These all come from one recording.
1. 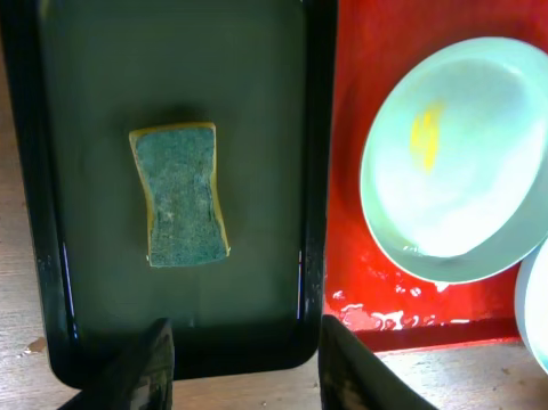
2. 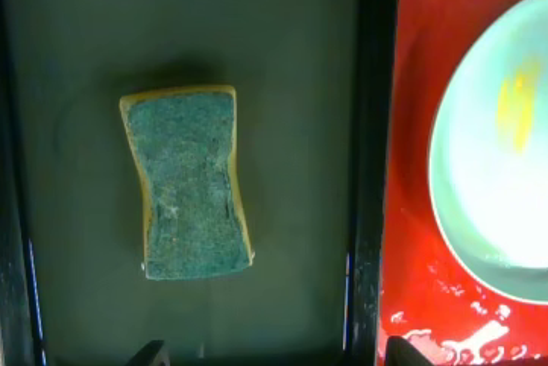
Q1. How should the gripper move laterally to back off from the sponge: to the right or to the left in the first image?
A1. Right.

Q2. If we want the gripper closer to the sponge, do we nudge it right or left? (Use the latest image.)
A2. Left.

